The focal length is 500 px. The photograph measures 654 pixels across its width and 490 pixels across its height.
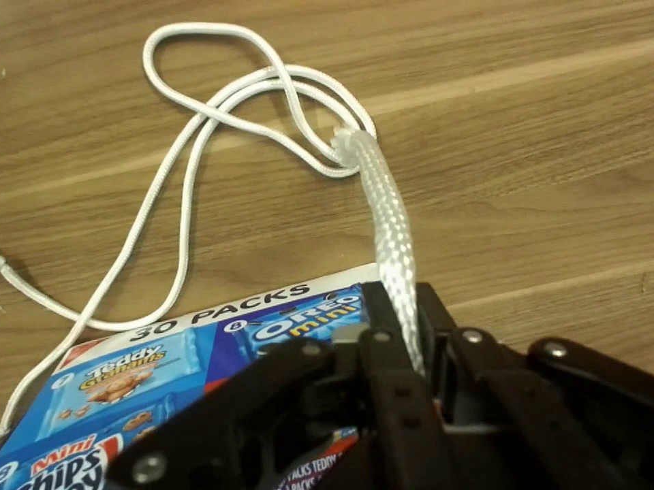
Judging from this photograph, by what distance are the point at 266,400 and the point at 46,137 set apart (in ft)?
0.959

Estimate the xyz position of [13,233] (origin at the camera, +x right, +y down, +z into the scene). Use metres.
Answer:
(-0.213, -0.008, 0.332)

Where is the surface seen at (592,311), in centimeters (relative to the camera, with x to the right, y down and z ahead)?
(20.9, 5.2, 40.3)

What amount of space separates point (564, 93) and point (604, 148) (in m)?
0.051

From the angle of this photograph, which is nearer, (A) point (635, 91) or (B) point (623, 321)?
(A) point (635, 91)

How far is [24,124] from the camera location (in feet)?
1.025

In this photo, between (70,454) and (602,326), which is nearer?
(70,454)

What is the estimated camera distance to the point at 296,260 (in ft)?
1.188

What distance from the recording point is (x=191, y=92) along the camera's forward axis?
0.319m

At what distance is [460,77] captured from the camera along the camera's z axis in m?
0.336

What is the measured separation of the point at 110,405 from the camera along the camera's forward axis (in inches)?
10.47

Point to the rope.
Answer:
(390, 211)

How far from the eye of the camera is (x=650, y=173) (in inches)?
14.62

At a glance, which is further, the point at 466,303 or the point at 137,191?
the point at 466,303

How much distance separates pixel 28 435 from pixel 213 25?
0.256m

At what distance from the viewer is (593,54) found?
34.1cm

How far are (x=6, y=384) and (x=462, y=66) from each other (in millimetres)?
400

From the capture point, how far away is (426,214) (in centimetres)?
36.3
